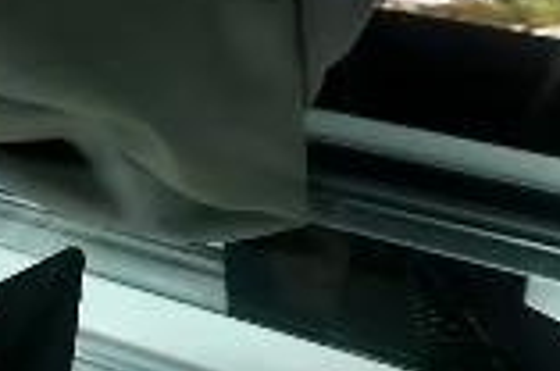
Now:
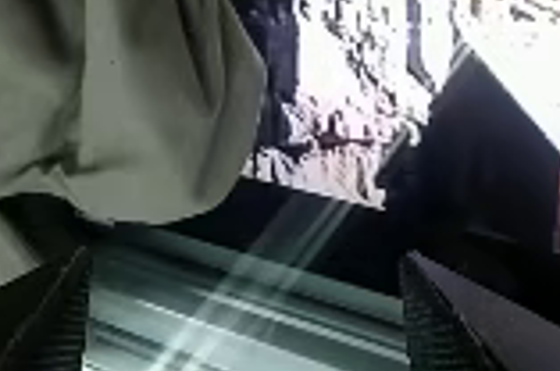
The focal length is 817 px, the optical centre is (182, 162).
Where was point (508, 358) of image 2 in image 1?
on the gripper
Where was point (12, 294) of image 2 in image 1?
on the gripper
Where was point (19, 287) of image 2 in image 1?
on the gripper
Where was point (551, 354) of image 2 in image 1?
on the gripper
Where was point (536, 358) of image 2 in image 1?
on the gripper
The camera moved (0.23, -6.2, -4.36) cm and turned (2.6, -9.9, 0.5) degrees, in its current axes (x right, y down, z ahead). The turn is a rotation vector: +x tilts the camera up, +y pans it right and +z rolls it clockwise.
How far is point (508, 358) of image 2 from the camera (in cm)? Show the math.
Same point in image 1: it moves with the camera, so can't triangulate
Estimated depth ≈ 13.3 cm
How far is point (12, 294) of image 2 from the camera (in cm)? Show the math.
Same point in image 1: it moves with the camera, so can't triangulate
Estimated depth ≈ 14.6 cm
